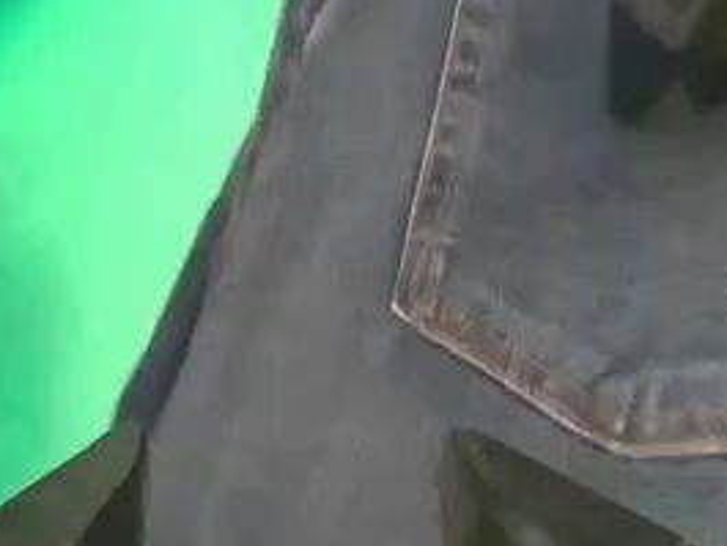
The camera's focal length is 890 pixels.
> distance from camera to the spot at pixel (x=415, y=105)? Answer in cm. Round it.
About 29 cm.
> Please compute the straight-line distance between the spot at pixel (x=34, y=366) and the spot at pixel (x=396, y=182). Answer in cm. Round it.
About 14 cm.
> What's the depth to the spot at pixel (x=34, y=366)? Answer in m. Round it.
About 0.31 m.
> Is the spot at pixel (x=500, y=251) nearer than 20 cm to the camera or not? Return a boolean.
False
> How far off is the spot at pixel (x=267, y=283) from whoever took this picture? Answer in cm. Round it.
About 28 cm.
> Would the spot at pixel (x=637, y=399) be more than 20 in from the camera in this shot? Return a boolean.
False
